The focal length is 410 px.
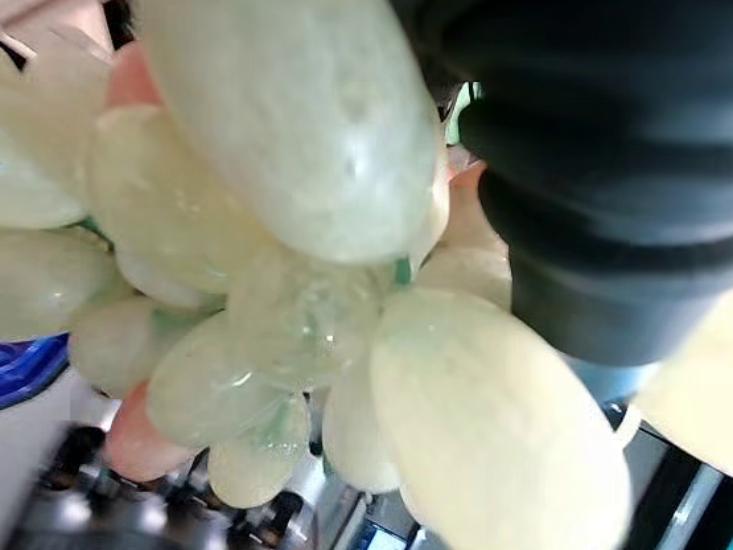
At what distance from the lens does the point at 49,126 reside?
85mm

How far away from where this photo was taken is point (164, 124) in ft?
0.233

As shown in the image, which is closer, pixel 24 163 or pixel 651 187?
pixel 651 187

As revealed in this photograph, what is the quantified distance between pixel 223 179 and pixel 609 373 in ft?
0.230

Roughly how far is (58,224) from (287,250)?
0.172 feet

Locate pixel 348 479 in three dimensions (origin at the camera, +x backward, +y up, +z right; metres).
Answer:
(-0.090, -0.045, -0.004)

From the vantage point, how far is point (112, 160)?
74mm

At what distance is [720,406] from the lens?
95 mm

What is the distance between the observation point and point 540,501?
6.2 centimetres

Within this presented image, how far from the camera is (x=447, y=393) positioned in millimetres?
69

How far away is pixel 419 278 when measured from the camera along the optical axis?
0.259ft

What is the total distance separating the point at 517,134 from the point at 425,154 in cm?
1.4

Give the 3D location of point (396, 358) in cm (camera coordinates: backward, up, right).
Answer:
(-7.3, -1.5, 0.5)

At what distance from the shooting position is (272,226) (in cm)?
6.6

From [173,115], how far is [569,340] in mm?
70

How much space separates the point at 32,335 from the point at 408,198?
90 millimetres

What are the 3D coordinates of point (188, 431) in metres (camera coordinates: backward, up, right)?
(-0.083, -0.031, -0.035)

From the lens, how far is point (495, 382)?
6.5cm

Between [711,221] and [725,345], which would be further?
[725,345]

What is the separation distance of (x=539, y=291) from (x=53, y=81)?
10.2cm
